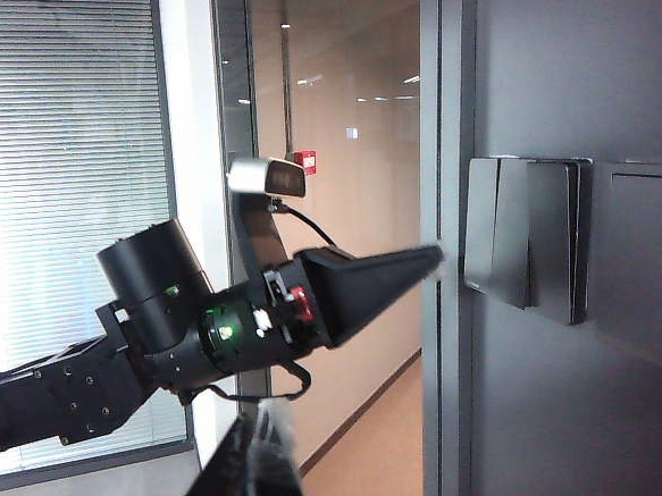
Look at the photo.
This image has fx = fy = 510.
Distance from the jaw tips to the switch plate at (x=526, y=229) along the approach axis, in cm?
19.0 cm
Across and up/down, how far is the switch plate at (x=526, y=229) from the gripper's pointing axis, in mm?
Right by 131 mm, down by 76 mm
